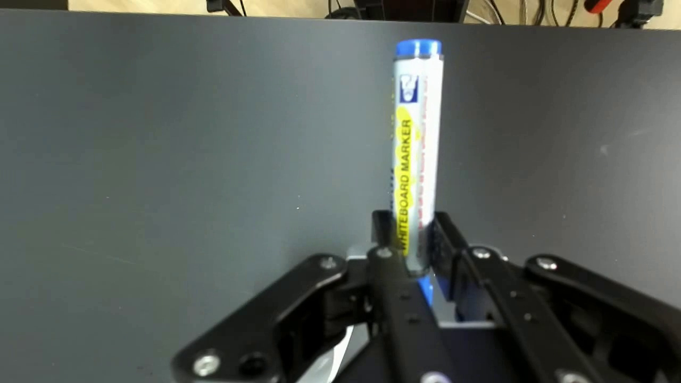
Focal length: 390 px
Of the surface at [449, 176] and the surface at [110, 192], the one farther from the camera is the surface at [110, 192].
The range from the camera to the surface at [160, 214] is 45.4 cm.
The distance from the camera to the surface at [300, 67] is 43.5 cm.
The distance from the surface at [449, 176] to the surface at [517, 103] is 9.8 cm.
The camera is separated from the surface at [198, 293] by 43.8 cm.
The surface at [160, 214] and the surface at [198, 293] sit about 10.3 cm from each other.
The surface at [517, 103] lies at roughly 39.0 cm from the camera.
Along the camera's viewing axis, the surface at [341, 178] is 41.6 cm out.
